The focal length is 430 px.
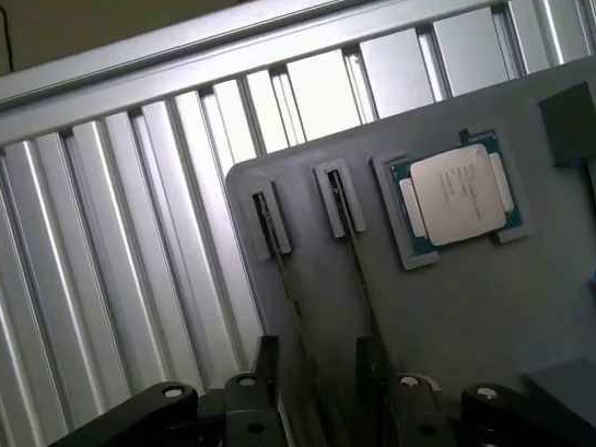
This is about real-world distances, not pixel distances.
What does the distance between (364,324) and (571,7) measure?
0.196 m

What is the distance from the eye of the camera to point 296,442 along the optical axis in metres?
0.226

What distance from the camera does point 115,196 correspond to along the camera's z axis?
234mm

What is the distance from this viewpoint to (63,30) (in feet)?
3.695

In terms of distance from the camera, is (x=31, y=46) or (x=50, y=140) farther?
(x=31, y=46)

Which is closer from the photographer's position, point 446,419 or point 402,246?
point 446,419

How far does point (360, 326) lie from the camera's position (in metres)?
0.221

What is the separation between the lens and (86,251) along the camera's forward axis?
235 mm

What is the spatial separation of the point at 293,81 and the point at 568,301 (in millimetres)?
180

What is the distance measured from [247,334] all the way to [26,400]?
133mm

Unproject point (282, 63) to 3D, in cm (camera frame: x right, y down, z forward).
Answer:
(-0.8, -8.5, 23.0)

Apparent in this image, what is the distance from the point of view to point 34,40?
112.9cm

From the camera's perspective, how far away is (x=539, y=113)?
21.6cm

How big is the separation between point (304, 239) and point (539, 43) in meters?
0.159

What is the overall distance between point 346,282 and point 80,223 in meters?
0.149

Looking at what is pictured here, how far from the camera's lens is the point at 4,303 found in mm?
235

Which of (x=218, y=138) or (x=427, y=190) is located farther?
(x=218, y=138)

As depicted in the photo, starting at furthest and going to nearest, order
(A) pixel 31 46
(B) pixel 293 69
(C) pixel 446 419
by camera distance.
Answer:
(A) pixel 31 46
(B) pixel 293 69
(C) pixel 446 419

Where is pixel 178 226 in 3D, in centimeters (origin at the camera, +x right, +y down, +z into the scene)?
(-6.5, 0.2, 23.3)

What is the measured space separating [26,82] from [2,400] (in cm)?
18.0

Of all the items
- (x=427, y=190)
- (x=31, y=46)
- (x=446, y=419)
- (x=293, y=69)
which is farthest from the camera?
(x=31, y=46)

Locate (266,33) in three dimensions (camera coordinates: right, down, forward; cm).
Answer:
(-1.7, -10.5, 23.6)

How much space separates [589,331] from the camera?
8.62 inches
